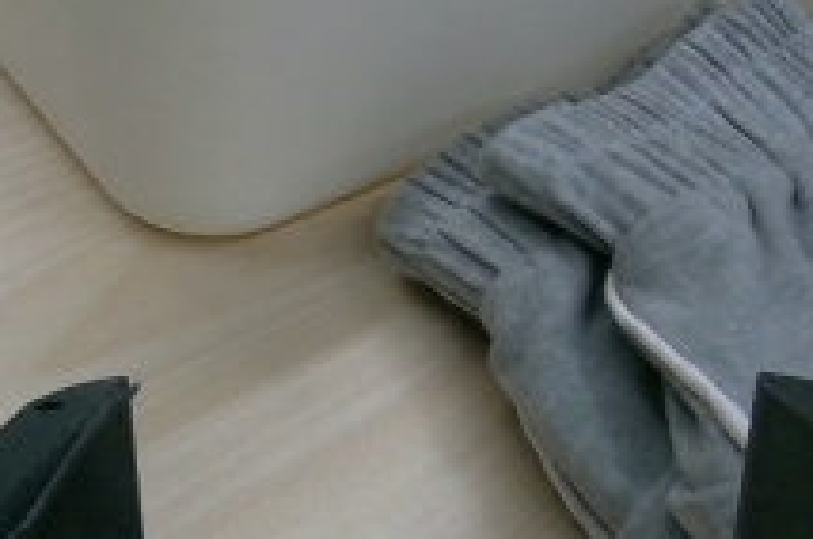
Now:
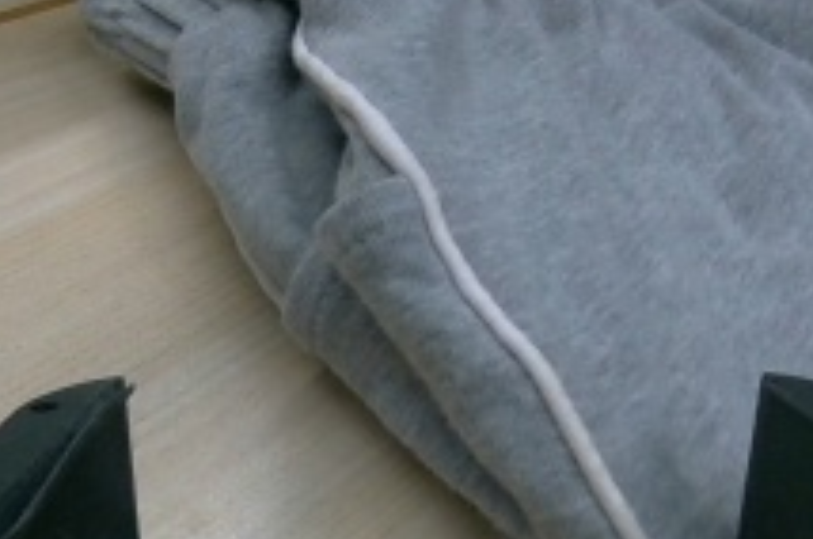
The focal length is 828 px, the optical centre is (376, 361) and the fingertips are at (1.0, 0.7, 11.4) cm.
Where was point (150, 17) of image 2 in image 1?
[457, 251]
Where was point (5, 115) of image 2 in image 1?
[307, 318]
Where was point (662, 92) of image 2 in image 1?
out of view
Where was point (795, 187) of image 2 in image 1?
out of view
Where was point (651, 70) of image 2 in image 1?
out of view
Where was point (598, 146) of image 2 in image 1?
out of view
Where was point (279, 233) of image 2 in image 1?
[608, 477]
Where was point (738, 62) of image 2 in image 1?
out of view
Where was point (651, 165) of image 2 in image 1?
out of view
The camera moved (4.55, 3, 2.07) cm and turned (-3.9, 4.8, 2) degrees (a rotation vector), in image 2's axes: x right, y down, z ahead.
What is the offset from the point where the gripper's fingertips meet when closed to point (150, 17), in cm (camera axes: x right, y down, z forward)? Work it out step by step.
Same point in image 1: (457, 251)
Lens distortion: small
Corrected for the turn = (457, 251) rotated by (3.9, -4.8, -2) degrees = (383, 192)
Parallax in x = 383 - 150 = 233 px
Pixels from centre = 383 - 376 = 7 px
Depth = (focal length * move right - pixels from centre * move ahead) / parallax = (828 * 4.55 - 7 * 2.07) / 233 = (3767.4 - 14.49) / 233 = 3752.91 / 233 = 16.1 cm
Right of the camera = (x - centre x) * depth / focal length = (150 - 376) * 16.1 / 828 = -4.4 cm
Down from the camera = (y - centre y) * depth / focal length = (17 - 361) * 16.1 / 828 = -6.7 cm
From the fingertips = (right, down, depth) - fingertips = (-4.4, -6.7, 16.1) - (1.0, 0.7, 11.4) = (-5.4, -7.4, 4.7) cm
Between the fingers? no
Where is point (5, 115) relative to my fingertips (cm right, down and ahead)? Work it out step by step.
Same point in image 1: (307, 318)
Lens distortion: small
Corrected for the turn = (307, 318) rotated by (3.9, -4.8, -2) degrees = (233, 264)
Parallax in x = 233 - 5 = 228 px
Pixels from centre = 233 - 376 = -143 px
Depth = (focal length * move right - pixels from centre * move ahead) / parallax = (828 * 4.55 - (-143) * 2.07) / 228 = (3767.4 - (-296.01)) / 228 = 4063.41 / 228 = 17.8 cm
Right of the camera = (x - centre x) * depth / focal length = (5 - 376) * 17.8 / 828 = -8.0 cm
Down from the camera = (y - centre y) * depth / focal length = (115 - 361) * 17.8 / 828 = -5.3 cm
From the fingertips = (right, down, depth) - fingertips = (-8.0, -5.3, 17.8) - (1.0, 0.7, 11.4) = (-9.0, -6.0, 6.4) cm
Between the fingers? no
